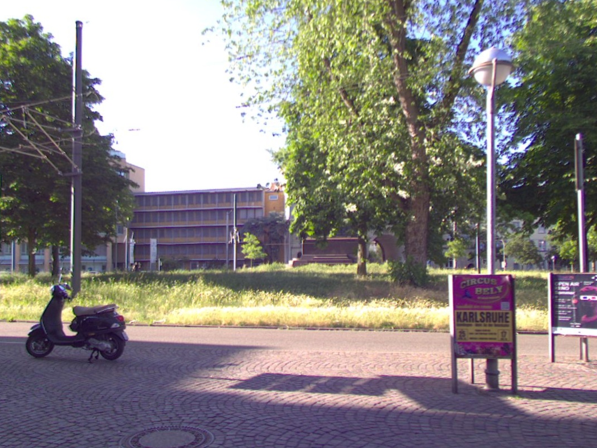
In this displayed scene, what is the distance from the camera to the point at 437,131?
1918 centimetres

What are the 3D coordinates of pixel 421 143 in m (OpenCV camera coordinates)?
(4.16, -2.66, 19.83)

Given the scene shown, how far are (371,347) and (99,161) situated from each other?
61.5 feet

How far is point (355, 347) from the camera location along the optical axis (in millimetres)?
10993

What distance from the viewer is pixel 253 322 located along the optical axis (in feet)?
48.2

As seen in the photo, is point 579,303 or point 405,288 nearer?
point 579,303

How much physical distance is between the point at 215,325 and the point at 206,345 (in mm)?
3882

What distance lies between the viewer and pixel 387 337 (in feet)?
42.5

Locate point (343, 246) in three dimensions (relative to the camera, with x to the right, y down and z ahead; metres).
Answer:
(3.62, 1.83, 46.90)

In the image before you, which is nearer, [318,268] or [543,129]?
[543,129]

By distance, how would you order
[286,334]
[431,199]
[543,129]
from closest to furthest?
1. [286,334]
2. [431,199]
3. [543,129]

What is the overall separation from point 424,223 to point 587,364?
508 inches

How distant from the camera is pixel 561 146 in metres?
27.1

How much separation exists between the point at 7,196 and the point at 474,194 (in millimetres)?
23600

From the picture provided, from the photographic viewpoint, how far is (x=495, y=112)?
21.1 ft

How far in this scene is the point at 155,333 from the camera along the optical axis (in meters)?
13.7

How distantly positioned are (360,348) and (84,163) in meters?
18.2

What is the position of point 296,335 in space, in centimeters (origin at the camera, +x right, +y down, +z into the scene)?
(-7, 264, 1358)

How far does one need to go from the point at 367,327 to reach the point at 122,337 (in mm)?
7456

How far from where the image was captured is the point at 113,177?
25462 millimetres

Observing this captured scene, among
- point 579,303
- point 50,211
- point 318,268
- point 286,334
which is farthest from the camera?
point 318,268

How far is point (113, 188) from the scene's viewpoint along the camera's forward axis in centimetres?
2923

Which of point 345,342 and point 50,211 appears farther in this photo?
point 50,211
